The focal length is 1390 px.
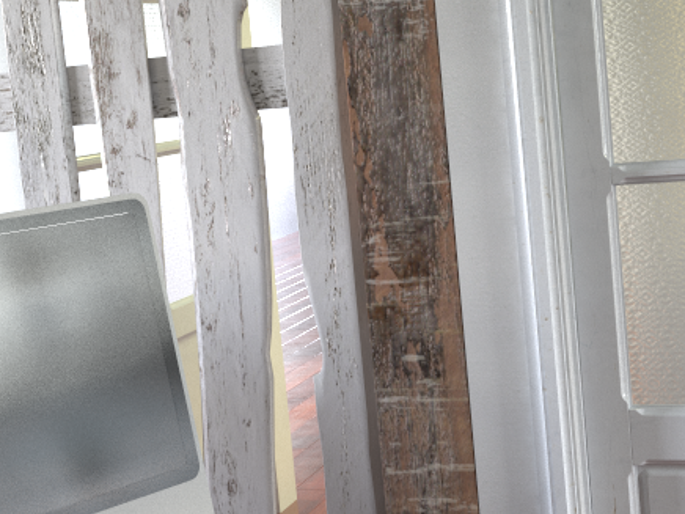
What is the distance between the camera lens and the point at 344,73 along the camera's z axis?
2563 millimetres

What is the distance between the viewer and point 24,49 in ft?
9.13

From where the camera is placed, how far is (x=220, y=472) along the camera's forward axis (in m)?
2.77

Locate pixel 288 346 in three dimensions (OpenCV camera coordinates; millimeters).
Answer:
(-270, 445, 6989)

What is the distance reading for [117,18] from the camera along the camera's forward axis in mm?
2698

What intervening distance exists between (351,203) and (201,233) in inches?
12.4

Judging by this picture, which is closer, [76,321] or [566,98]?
[76,321]

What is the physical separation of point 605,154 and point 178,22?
85 centimetres

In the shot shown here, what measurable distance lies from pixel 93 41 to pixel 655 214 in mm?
1135

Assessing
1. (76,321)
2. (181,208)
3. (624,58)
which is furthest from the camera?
(181,208)

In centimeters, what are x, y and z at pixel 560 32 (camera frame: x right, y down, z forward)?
(38, -39, 240)

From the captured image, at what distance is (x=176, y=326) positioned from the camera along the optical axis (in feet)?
12.9

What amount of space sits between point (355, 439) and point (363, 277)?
311 millimetres

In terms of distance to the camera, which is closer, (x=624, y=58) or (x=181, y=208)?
(x=624, y=58)

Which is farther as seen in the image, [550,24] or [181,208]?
[181,208]

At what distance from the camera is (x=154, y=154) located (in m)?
2.71

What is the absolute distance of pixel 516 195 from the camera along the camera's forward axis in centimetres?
242

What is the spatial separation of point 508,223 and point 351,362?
16.7 inches

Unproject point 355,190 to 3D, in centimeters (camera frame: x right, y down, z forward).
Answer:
(3, -12, 259)

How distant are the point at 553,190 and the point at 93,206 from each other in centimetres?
108

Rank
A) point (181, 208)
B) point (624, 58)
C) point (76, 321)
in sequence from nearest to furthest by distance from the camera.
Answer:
1. point (76, 321)
2. point (624, 58)
3. point (181, 208)

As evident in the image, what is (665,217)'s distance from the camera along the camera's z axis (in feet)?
7.90

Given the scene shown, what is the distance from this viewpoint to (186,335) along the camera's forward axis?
4.00 meters
